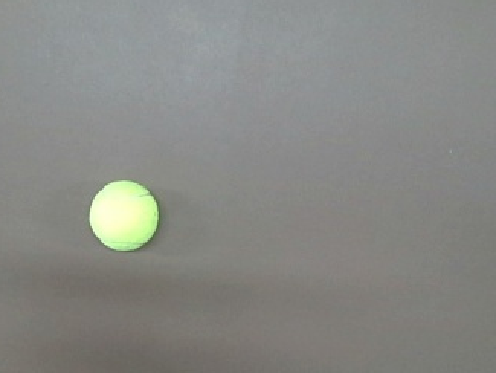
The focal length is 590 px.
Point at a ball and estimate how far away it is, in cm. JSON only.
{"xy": [121, 216], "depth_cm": 54.9}
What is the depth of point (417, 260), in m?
0.606
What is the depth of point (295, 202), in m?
0.597
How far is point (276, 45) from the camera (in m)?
0.568
